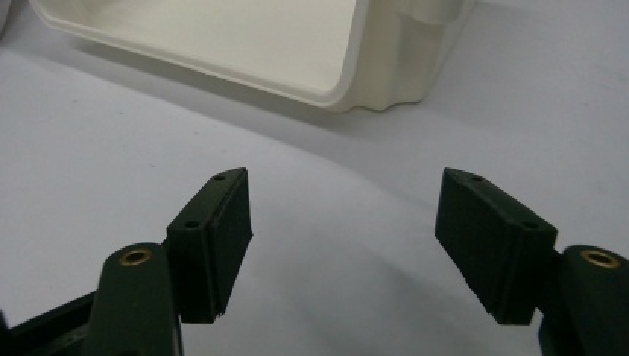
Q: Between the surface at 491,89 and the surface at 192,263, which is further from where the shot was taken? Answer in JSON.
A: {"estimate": "surface at 491,89"}
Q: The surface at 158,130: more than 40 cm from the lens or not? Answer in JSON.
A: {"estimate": false}
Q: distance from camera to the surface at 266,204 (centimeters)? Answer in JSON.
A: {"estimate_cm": 14.1}
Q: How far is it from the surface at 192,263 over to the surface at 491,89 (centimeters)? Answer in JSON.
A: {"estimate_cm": 18.1}
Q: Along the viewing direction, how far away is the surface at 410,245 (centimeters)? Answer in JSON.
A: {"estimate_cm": 12.4}
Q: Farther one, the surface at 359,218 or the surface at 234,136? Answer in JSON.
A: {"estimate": "surface at 234,136"}
